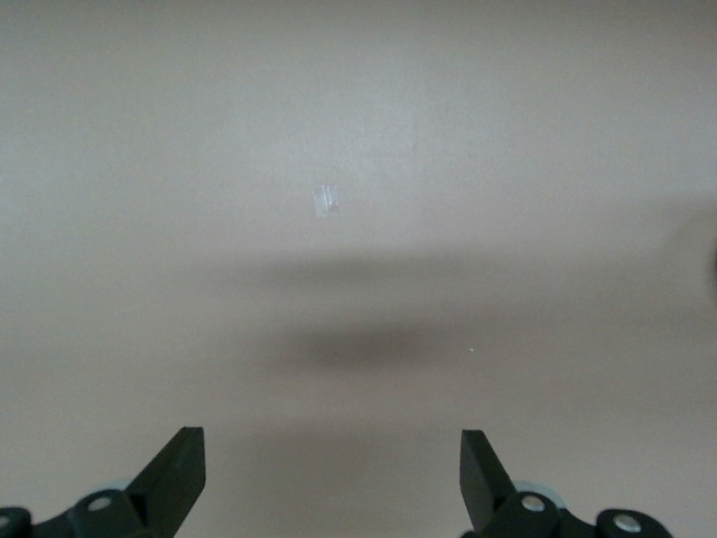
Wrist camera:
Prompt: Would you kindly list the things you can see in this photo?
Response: I can see two black gripper fingers with round silvery fasteners, a plain pale surface with soft shadows, a small shiny clear-looking patch and a tiny white speck.

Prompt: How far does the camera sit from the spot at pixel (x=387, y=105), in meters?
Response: roughly 0.419 m

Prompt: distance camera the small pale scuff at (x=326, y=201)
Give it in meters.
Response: roughly 0.435 m

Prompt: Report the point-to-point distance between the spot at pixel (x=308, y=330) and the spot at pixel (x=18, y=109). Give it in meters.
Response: roughly 0.358 m

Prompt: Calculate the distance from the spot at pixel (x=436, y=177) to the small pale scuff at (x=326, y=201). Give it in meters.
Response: roughly 0.112 m

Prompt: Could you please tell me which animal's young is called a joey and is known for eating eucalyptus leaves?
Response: The koala.

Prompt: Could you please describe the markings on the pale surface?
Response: It is mostly plain, with blurry darker shadowy bands across the middle and a small shiny patch above them.

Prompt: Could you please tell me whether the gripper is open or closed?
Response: The gripper is open, with a wide gap between its two fingers.

